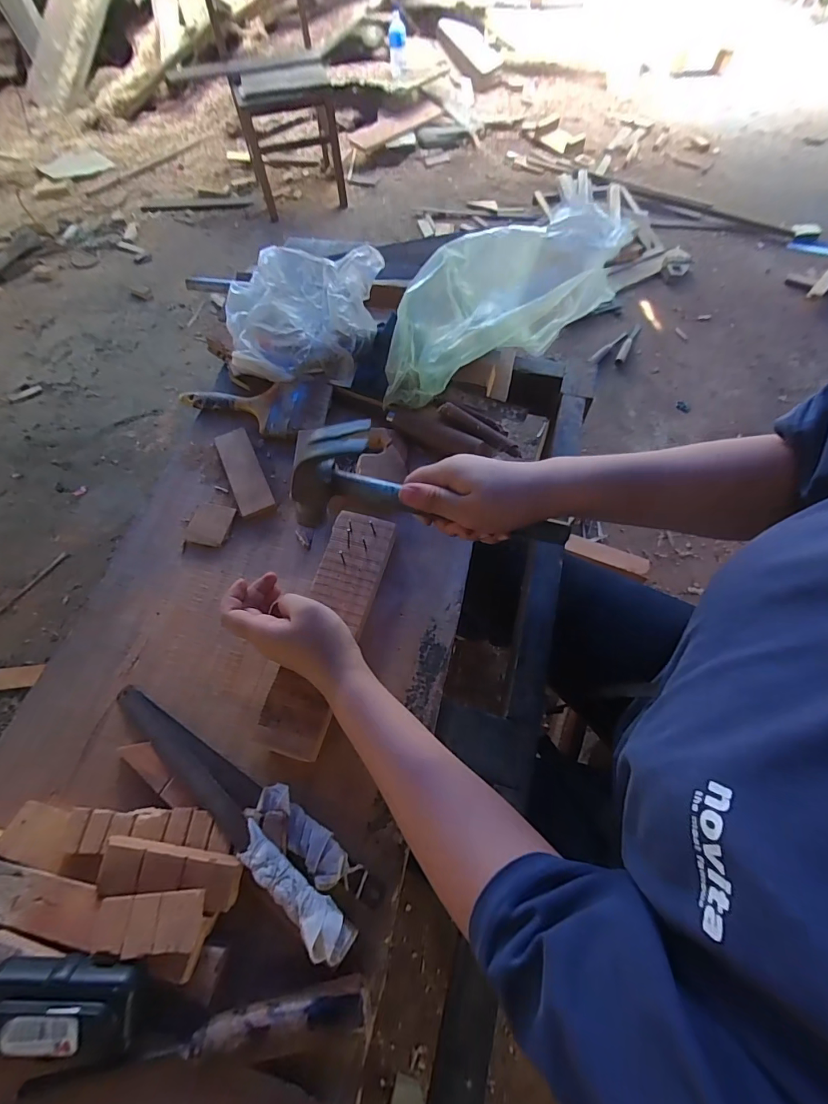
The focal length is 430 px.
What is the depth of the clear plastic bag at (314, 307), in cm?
58.9
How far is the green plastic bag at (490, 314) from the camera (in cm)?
52.6
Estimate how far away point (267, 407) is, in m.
0.59
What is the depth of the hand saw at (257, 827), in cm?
37.4
